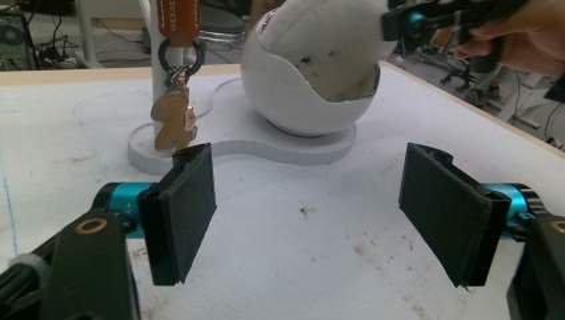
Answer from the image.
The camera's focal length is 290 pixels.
<question>In this photo, does point column 380, row 83 lie less than 0.3m from the point the shot was taken from? Answer yes or no.</question>
<answer>no</answer>
<question>how far point column 24, row 68 from the white cloth near column 333, row 46
Answer in meters.</question>
<answer>1.553</answer>
<question>Say the depth of point column 244, row 70. Answer in meters.</question>
<answer>0.268</answer>
<question>How far into the scene is the shiny metal bowl near column 293, row 100, counting from the camera (meters)?</question>
<answer>0.248</answer>
<question>Compared with point column 67, row 178, is the white cloth near column 333, row 46 closer to the camera? Answer yes or no.</question>
<answer>no</answer>
<question>How far does the camera sit from point column 24, row 68 (meters)?</question>
<answer>1.244</answer>
<question>What is the depth value of the brown figure-shaped charm near column 173, row 120 (meters)?</question>
<answer>0.204</answer>
<question>The brown figure-shaped charm near column 173, row 120 is how far from the shiny metal bowl near column 293, row 100 (meters)?</question>
<answer>0.099</answer>
